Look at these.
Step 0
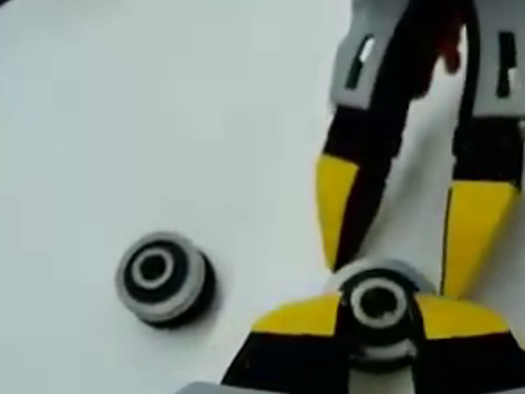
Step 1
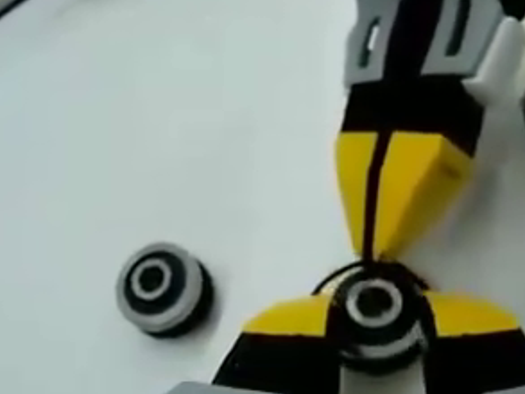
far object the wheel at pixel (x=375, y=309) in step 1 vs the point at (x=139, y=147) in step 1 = point at (x=139, y=147) in step 1
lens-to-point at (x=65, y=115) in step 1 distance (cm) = 31
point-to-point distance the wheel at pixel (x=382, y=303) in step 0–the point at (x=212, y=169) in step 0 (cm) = 12
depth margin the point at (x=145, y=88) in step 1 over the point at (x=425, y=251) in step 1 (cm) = 15
